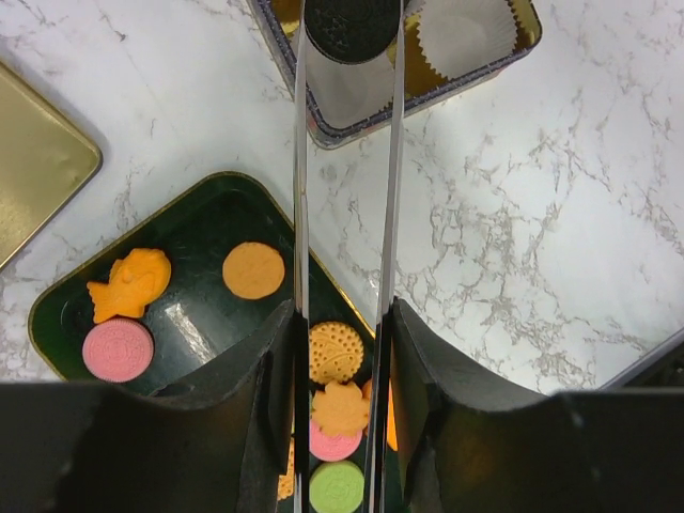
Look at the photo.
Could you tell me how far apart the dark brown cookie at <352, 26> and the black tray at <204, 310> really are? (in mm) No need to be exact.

213 millimetres

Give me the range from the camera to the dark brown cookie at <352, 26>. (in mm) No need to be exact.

180 millimetres

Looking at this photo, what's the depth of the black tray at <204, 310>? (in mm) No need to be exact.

303 millimetres

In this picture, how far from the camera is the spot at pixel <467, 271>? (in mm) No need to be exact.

342 millimetres

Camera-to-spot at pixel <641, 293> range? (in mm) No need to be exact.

373 millimetres

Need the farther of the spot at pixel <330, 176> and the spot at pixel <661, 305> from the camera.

the spot at pixel <661, 305>

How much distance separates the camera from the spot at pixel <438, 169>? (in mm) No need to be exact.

333 millimetres

